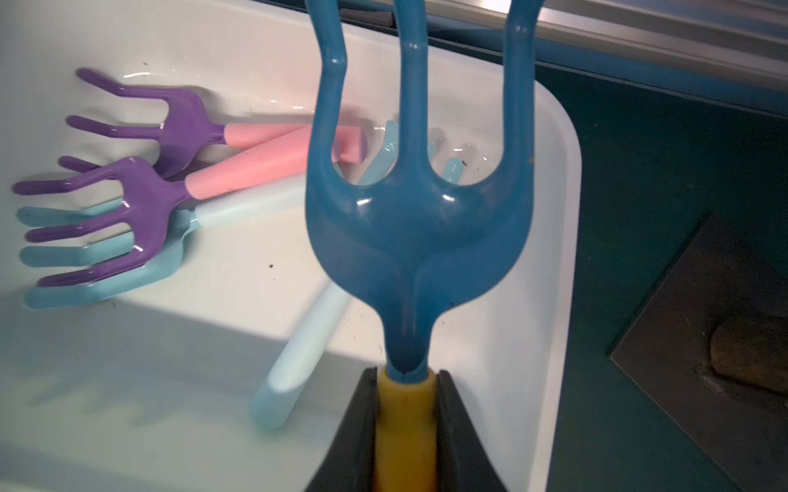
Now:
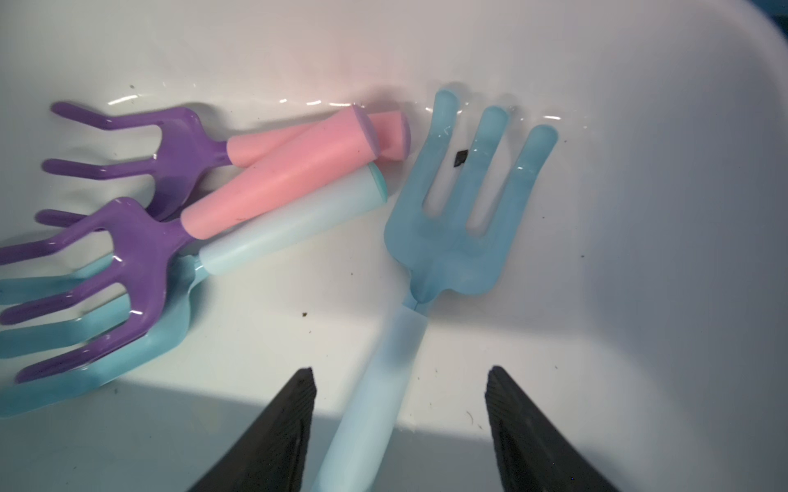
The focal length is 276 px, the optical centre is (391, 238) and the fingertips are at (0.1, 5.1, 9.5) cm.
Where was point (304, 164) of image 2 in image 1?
[283, 155]
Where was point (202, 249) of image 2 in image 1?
[197, 207]
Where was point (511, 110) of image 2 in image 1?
[438, 140]
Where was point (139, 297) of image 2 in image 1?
[142, 236]
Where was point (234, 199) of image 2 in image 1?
[228, 173]
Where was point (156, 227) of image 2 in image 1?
[161, 184]
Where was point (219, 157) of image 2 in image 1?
[216, 136]
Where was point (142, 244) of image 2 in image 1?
[148, 196]
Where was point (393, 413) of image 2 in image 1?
[325, 341]
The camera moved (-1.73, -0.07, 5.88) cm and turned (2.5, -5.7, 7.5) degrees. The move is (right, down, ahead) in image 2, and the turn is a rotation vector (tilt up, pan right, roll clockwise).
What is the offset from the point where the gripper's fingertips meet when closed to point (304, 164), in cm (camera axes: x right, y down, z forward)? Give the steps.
In image 1: (283, 155)
Lens distortion: small, but non-square pixels can throw off triangulation
Depth by eye ≈ 12.8 cm
Right of the camera ≈ -4.1 cm
Down from the camera ≈ -3.2 cm
Offset = (right, down, depth) − fingertips = (-4.1, -3.2, 12.8) − (0.1, 5.1, 9.5) = (-4.2, -8.3, 3.3) cm
Would the fingertips close on that exact spot? no
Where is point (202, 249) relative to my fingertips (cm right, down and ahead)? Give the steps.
In image 1: (197, 207)
Lens distortion: small
Without the rotation = (197, 207) rotated by (-2.5, 5.7, -7.5) degrees = (234, 243)
Parallax in x = 234 − 202 = 32 px
Pixels from centre = 234 − 391 = -157 px
Depth = (focal length × move right − pixels from centre × move ahead) ÷ parallax = (276 × (-1.73) − (-157) × 5.88) ÷ 32 = (-477.48 − (-923.16)) ÷ 32 = 445.68 ÷ 32 = 13.9 cm
Right of the camera = (x − centre x) × depth ÷ focal length = (202 − 391) × 13.9 ÷ 276 = -9.5 cm
Down from the camera = (y − centre y) × depth ÷ focal length = (249 − 238) × 13.9 ÷ 276 = 0.6 cm
Offset = (right, down, depth) − fingertips = (-9.5, 0.6, 13.9) − (0.1, 5.1, 9.5) = (-9.6, -4.5, 4.4) cm
Would the fingertips close on that exact spot? no
